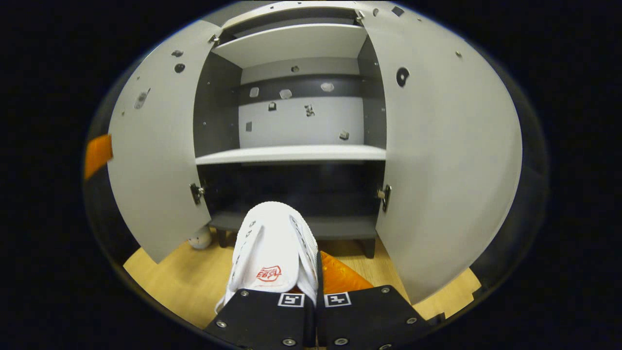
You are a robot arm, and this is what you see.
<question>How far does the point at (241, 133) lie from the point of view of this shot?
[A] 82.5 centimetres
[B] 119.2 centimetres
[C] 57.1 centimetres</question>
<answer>[C] 57.1 centimetres</answer>
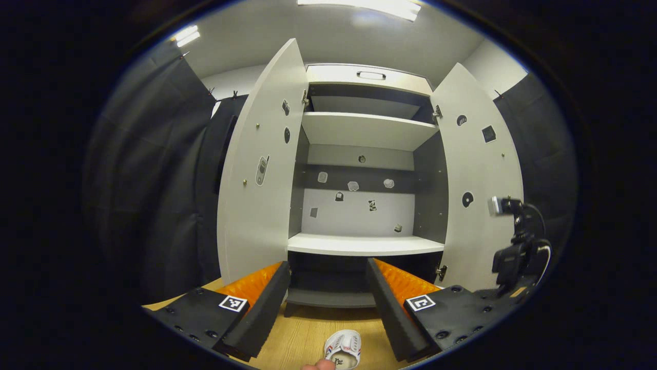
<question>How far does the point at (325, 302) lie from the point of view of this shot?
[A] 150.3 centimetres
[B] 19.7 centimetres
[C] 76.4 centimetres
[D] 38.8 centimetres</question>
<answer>[D] 38.8 centimetres</answer>
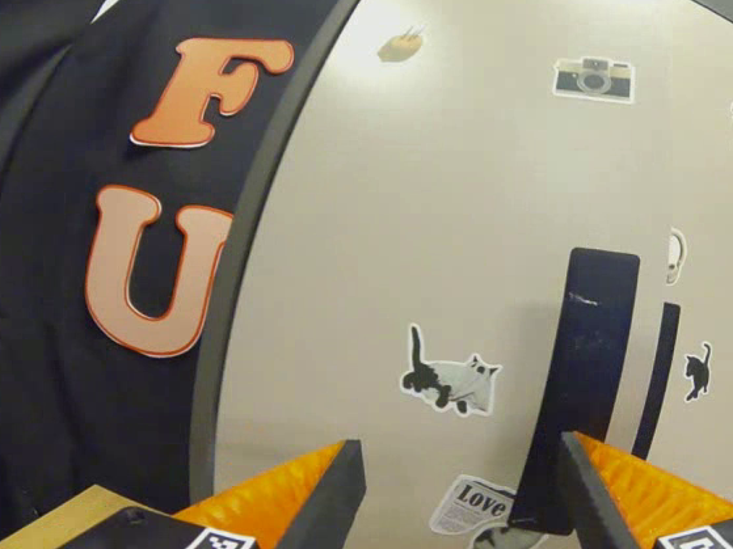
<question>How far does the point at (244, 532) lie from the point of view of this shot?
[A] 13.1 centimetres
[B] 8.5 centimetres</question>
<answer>[B] 8.5 centimetres</answer>
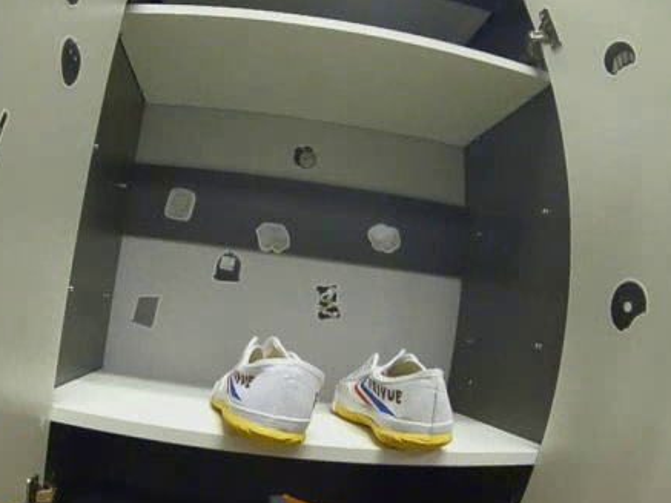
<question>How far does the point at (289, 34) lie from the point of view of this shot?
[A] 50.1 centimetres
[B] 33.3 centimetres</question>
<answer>[A] 50.1 centimetres</answer>
